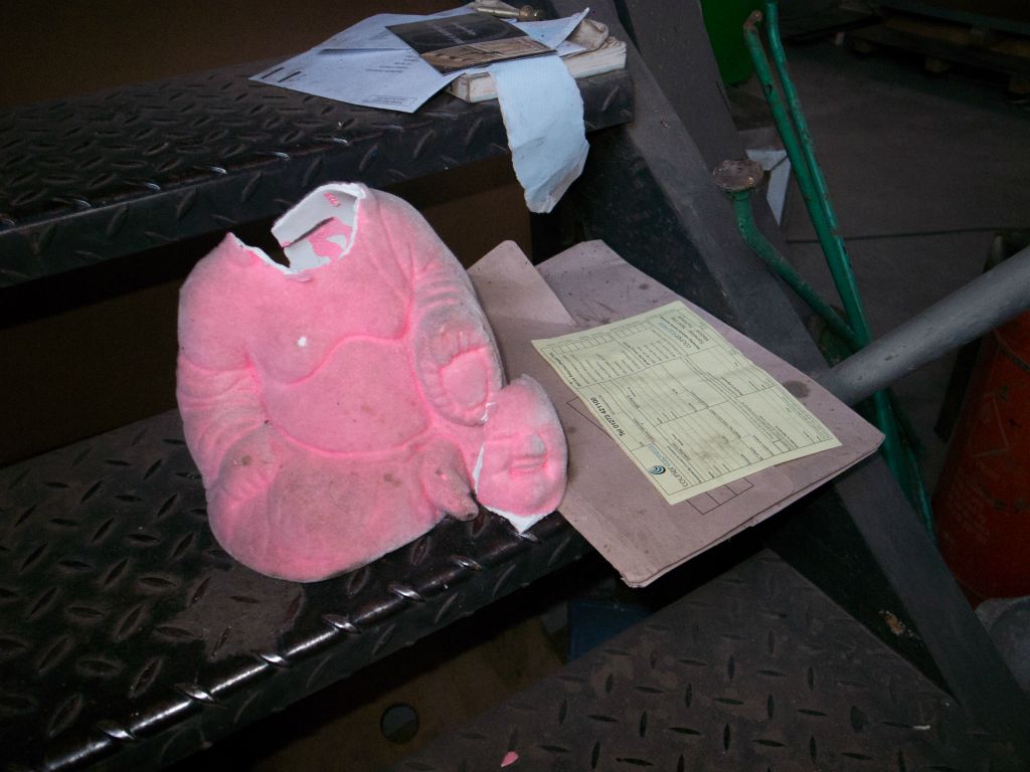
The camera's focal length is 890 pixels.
> Quick check: width of the paper stapled stack at pixel (x=651, y=421) in centimeters? No need to be exact.
19
> For this image, determine the depth of the paper stapled stack at pixel (x=651, y=421). I need it in centimeters. No need to be exact.
68
> Along its longest axis, how long is the yellow paper form in centimeters? No need to be exact.
25
